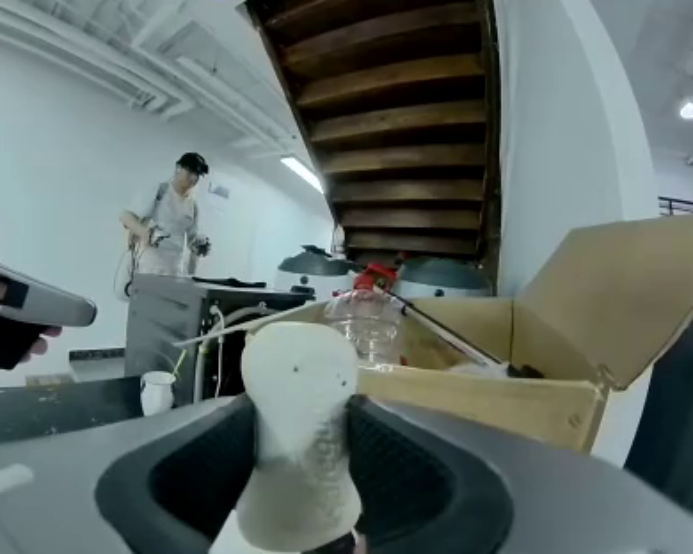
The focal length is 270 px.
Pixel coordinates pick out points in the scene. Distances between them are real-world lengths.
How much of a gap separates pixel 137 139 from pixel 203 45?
3.314ft

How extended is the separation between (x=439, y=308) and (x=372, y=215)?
1626mm

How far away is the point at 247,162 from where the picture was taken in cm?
297.7

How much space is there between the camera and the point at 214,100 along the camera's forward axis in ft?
5.923

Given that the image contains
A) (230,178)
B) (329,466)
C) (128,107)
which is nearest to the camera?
(329,466)

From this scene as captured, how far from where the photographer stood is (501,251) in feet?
6.953

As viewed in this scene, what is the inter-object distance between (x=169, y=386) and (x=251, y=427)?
0.542 metres

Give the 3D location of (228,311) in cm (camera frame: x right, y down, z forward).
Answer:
(-36.8, 11.3, 78.7)

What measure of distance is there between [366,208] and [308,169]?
1221 millimetres

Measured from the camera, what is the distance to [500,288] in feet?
6.603

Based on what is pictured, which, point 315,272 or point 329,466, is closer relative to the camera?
point 329,466

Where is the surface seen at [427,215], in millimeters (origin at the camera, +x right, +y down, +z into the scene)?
(667, -493, 2159)

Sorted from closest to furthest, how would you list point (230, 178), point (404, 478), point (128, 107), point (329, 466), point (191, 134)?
point (404, 478), point (329, 466), point (128, 107), point (191, 134), point (230, 178)

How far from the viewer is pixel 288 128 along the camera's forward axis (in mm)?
2451

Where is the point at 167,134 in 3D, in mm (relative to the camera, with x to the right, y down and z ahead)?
(-1667, -1377, 2009)

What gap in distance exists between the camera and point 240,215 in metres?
3.004

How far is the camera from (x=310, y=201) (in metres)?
4.241

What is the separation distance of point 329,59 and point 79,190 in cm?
208.3

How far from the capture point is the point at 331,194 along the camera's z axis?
224.5 centimetres

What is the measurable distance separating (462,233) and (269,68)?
198.8 centimetres

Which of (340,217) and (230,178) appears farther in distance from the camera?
(230,178)

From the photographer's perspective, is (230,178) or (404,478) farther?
(230,178)

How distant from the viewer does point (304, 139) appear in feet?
5.987
